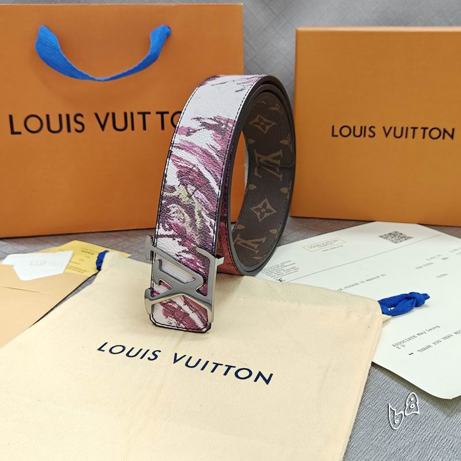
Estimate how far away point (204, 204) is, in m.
0.373
